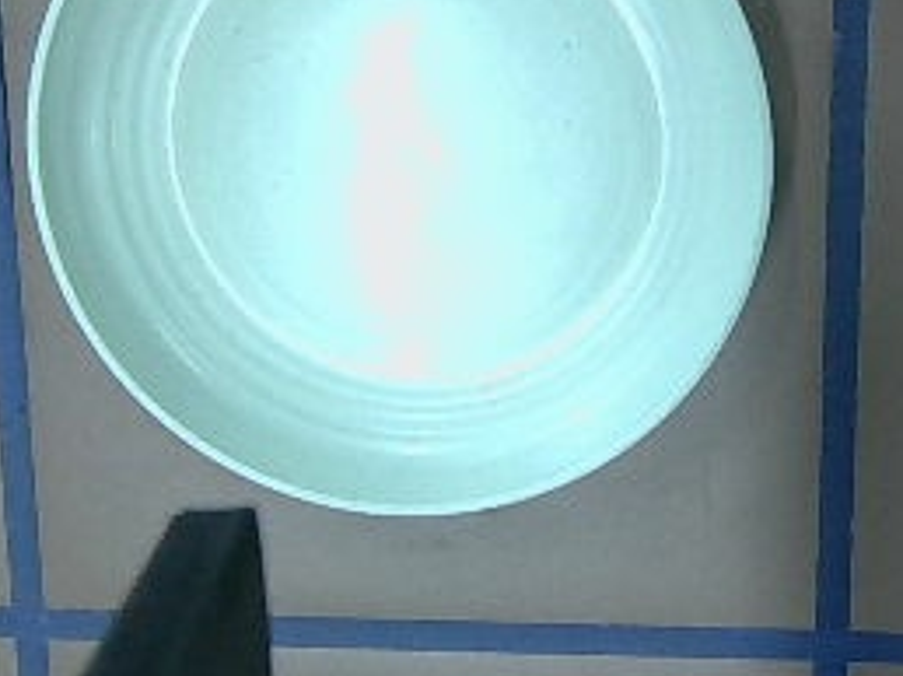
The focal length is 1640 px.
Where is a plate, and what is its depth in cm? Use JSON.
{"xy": [404, 120], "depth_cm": 44.3}
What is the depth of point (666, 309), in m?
0.441
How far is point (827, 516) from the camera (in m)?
0.464
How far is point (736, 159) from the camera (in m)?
0.431
